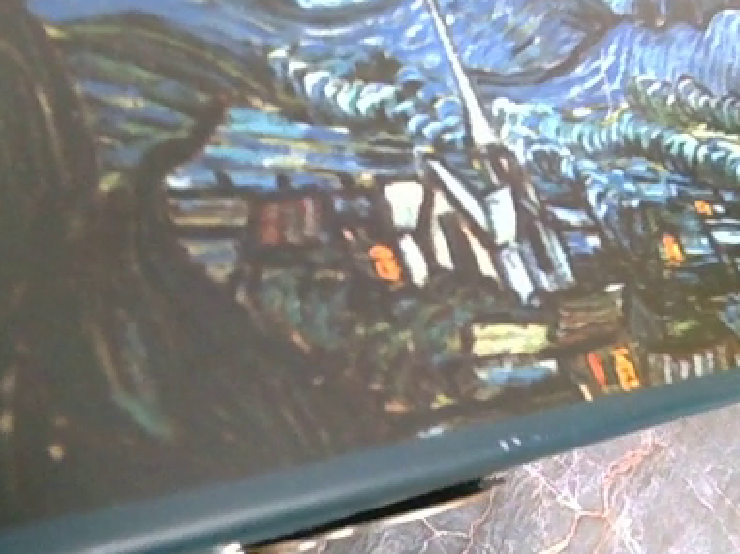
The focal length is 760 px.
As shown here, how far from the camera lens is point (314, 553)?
0.404 feet

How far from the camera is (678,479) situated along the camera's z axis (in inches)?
7.48

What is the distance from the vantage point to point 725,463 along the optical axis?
0.20m

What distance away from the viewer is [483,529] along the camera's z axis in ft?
0.48

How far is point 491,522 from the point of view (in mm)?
149

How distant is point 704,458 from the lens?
199mm

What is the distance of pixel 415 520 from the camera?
0.14 metres

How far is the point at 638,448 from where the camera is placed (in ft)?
0.61

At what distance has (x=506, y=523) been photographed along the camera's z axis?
151 millimetres
